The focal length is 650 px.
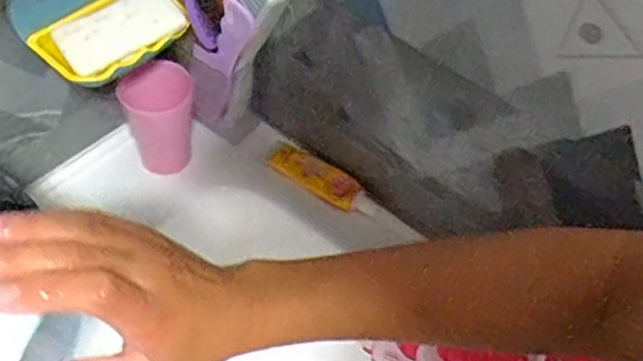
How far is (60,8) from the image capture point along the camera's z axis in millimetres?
543

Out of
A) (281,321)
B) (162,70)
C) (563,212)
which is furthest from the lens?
(162,70)

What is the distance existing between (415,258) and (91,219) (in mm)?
177

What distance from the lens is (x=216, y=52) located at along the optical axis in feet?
1.97

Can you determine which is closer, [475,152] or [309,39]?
[475,152]

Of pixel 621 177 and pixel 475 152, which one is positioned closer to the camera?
pixel 621 177

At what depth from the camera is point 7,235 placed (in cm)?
28.5

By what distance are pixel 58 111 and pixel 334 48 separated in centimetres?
26.3

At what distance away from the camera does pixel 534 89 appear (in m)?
0.46

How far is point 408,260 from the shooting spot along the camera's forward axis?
374mm

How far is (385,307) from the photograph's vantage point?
0.37 metres

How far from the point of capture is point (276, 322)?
1.188 feet

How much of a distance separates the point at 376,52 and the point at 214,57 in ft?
0.52

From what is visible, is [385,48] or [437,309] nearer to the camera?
[437,309]

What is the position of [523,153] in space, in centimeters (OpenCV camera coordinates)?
(15.5, -2.0, 50.1)

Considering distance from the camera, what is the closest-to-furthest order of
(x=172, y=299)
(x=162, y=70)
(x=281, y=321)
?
(x=172, y=299) < (x=281, y=321) < (x=162, y=70)

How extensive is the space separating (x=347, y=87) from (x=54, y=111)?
0.893 ft

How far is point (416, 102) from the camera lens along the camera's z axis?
551mm

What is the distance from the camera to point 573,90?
43.9 cm

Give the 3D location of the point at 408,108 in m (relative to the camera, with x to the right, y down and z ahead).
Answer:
(0.075, -0.062, 0.563)

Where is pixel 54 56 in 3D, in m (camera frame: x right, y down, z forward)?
(-0.215, -0.100, 0.526)

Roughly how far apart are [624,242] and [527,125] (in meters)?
0.15

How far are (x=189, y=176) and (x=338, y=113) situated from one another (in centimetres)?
16.7
